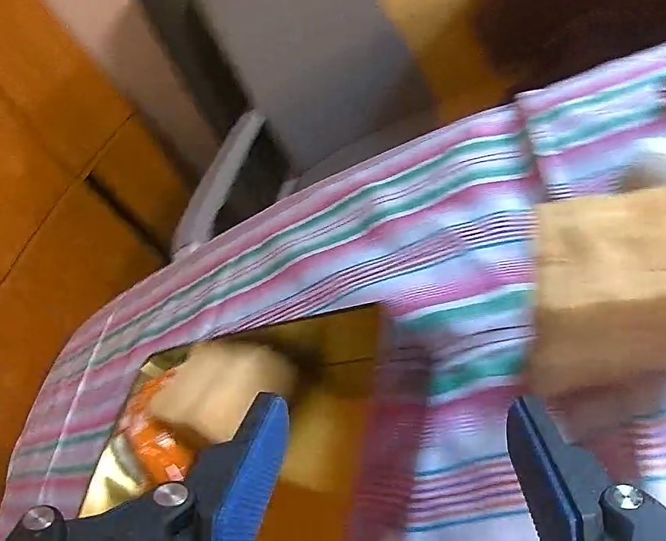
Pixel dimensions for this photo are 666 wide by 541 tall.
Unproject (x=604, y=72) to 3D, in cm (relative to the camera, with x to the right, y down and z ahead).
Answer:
(24.2, -18.3, 35.3)

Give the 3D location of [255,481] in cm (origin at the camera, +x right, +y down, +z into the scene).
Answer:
(-1.7, 4.4, 9.2)

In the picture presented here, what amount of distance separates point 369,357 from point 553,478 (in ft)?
0.716

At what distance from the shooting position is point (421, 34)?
829mm

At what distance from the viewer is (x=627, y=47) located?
0.485 m

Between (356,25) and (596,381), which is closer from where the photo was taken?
(596,381)

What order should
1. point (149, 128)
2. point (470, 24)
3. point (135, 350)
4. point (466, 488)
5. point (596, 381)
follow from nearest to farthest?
point (596, 381) → point (466, 488) → point (135, 350) → point (470, 24) → point (149, 128)

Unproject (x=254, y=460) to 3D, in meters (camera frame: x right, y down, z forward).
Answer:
(-0.017, 0.039, 0.092)

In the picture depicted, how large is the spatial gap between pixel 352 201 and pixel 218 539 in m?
0.395

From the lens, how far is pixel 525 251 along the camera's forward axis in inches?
11.21

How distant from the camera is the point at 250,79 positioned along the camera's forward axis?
99.8 centimetres

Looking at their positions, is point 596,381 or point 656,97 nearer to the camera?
point 596,381

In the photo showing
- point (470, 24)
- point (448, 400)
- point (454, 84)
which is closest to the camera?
point (448, 400)

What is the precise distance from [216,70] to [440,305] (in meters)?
0.990

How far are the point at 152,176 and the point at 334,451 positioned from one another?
1.263 meters

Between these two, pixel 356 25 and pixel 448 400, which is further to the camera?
pixel 356 25

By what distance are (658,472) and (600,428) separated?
0.122 feet

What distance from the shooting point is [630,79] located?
325mm

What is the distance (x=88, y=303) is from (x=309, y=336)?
0.946 meters

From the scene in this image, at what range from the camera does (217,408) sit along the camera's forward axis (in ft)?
0.937

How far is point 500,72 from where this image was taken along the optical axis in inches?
32.07

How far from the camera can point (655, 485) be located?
146 mm

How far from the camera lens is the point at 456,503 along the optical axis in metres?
0.201
